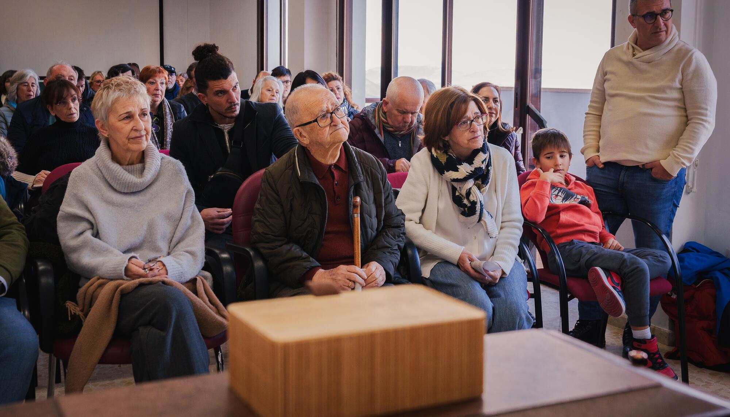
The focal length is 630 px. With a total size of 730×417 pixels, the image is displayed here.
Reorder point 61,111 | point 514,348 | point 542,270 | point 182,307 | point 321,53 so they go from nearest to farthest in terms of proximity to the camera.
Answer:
1. point 514,348
2. point 182,307
3. point 542,270
4. point 61,111
5. point 321,53

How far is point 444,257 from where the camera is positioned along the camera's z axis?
2.42 metres

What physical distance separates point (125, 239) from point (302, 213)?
0.59 m

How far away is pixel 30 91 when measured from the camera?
5.46 metres

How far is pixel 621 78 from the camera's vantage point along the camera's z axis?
3039 millimetres

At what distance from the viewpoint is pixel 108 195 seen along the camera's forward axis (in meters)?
2.11

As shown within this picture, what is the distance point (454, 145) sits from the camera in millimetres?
2559

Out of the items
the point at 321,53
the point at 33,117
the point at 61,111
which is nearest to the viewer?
the point at 61,111

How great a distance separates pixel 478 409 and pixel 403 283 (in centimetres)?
147

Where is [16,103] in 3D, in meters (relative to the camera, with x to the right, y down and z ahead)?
(-3.01, -0.91, 5.47)

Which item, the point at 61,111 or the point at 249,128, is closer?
the point at 249,128

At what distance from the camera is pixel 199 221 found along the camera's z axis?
224cm

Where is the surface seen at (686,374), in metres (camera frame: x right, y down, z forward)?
(1.36, 0.70, 2.67)

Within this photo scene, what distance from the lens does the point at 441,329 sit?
0.81m

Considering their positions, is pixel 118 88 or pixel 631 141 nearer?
pixel 118 88

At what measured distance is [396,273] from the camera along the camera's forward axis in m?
2.33

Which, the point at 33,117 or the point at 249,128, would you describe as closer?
the point at 249,128

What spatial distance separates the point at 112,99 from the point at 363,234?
3.28 feet

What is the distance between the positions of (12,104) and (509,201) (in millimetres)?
4622

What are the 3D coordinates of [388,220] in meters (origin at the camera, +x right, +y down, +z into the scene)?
(0.09, 0.04, 2.38)

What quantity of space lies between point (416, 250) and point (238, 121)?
43.6 inches

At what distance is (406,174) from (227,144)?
840 millimetres

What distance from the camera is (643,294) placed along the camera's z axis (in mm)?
2584
